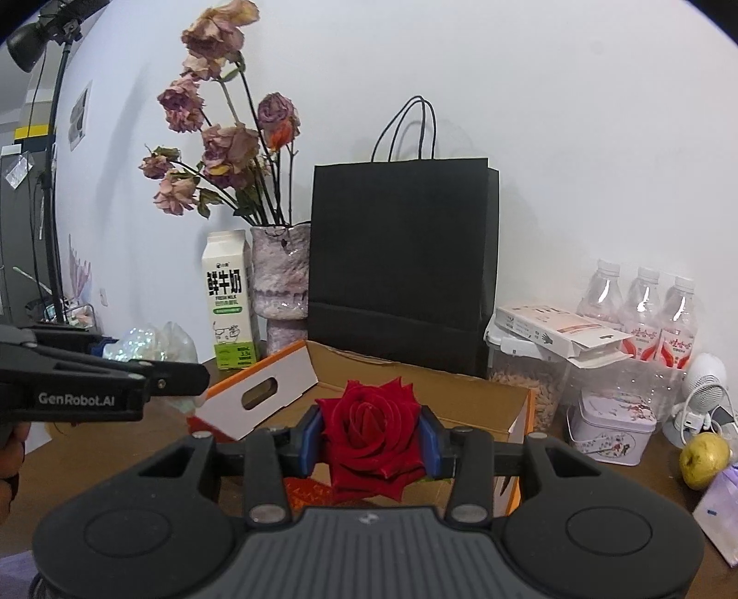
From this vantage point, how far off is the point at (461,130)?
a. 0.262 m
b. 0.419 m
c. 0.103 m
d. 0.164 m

b. 0.419 m

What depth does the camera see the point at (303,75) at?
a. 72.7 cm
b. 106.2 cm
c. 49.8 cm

c. 49.8 cm

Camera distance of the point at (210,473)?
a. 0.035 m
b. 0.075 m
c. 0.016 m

b. 0.075 m

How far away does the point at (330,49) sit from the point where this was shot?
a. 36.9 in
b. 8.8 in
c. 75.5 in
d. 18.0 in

d. 18.0 in

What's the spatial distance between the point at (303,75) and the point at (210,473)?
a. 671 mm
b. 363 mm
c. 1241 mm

a. 671 mm

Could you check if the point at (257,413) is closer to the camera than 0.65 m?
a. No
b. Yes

b. Yes

